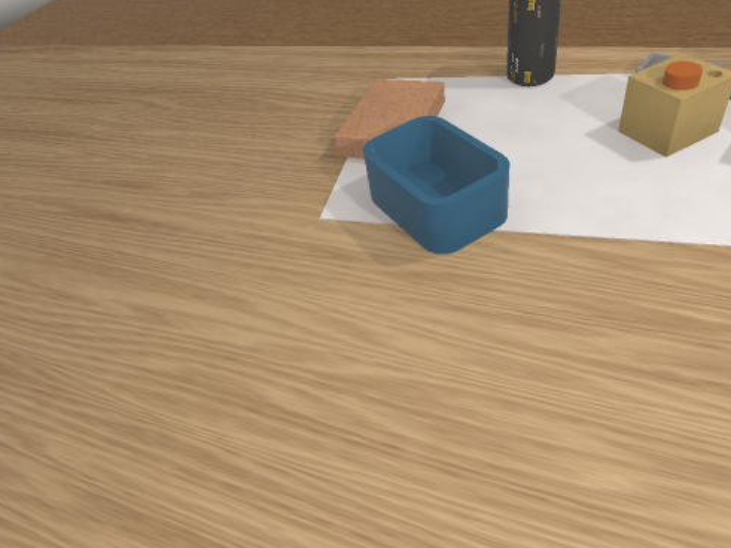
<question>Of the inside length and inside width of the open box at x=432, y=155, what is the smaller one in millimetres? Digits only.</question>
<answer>70</answer>
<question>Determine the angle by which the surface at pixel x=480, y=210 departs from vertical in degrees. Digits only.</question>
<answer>0</answer>
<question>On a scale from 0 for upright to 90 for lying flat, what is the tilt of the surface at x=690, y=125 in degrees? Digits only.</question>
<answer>0</answer>
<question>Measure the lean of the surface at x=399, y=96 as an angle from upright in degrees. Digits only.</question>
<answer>90</answer>
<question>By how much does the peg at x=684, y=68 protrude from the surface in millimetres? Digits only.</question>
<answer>13</answer>
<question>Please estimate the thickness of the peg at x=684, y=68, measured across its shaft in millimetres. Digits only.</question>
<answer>28</answer>
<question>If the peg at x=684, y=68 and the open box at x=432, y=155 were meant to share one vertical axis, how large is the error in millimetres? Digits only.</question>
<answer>226</answer>
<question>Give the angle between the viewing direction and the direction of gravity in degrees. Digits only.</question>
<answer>44</answer>
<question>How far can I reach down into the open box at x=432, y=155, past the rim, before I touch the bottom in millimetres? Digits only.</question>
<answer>46</answer>
